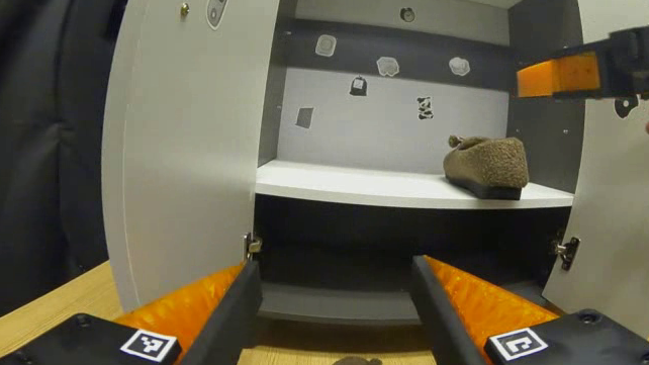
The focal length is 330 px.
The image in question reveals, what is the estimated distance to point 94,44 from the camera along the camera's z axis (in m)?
0.682

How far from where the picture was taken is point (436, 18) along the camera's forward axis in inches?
22.77

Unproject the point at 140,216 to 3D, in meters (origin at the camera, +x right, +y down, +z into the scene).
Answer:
(-0.091, 0.024, 0.142)

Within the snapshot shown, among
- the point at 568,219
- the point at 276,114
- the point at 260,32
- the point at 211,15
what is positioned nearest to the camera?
the point at 211,15

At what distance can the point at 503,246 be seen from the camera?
0.601 m

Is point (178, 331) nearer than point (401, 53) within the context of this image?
Yes

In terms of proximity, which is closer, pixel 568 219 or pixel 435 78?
pixel 568 219

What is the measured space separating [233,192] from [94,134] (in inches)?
30.09

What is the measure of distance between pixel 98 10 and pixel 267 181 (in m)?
0.847

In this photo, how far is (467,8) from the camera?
566mm

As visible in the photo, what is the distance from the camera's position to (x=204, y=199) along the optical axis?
9.09 inches

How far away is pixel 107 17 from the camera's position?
2.235ft

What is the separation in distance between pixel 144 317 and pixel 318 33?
64.8 centimetres

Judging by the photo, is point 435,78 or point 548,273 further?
point 435,78

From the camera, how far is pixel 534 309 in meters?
0.094

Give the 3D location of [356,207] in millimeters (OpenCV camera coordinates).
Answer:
(65, 61, 666)

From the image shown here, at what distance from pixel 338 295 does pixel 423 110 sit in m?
0.450

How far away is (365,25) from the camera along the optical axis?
0.590 metres

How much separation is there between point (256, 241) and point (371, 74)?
446 millimetres

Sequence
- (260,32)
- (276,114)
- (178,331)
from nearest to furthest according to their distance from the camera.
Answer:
1. (178,331)
2. (260,32)
3. (276,114)

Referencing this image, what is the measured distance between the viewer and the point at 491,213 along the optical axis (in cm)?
66.0

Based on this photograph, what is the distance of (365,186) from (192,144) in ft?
0.934

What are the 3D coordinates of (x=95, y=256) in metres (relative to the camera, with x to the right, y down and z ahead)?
(-0.735, 0.322, 0.842)
